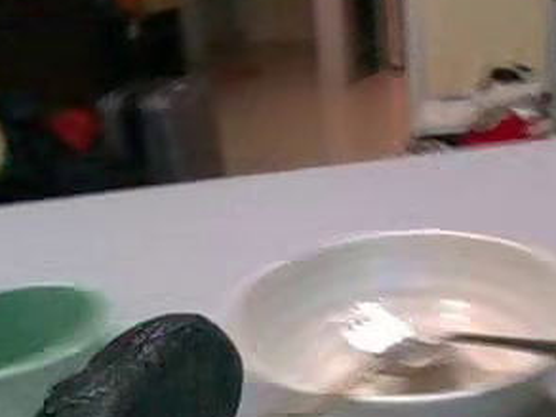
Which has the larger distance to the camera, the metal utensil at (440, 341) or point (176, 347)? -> The metal utensil at (440, 341).
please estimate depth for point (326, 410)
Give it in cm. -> 28.9 cm.
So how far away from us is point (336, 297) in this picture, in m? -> 0.398 m.
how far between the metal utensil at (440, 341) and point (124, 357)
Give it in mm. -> 295 mm.
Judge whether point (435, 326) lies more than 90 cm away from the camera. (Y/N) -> N.
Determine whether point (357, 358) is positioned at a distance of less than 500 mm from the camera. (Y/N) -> Y.
